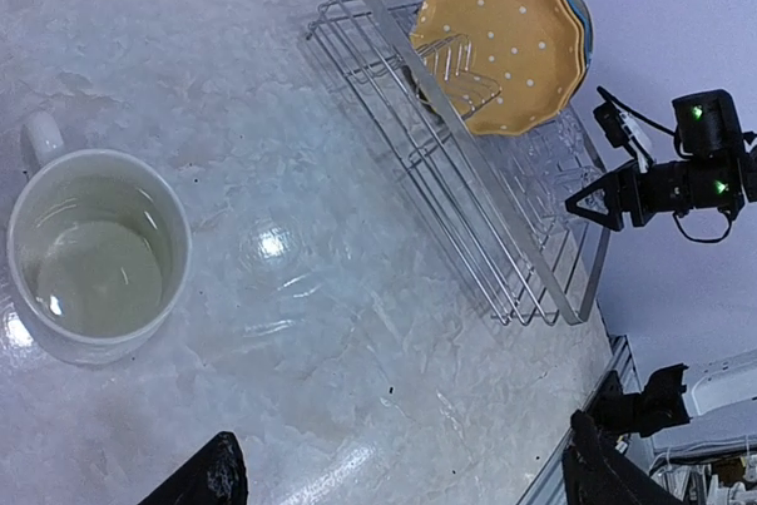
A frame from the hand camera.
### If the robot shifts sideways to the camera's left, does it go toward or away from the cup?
toward

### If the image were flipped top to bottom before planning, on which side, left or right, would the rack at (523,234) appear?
right

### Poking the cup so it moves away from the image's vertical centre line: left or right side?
right

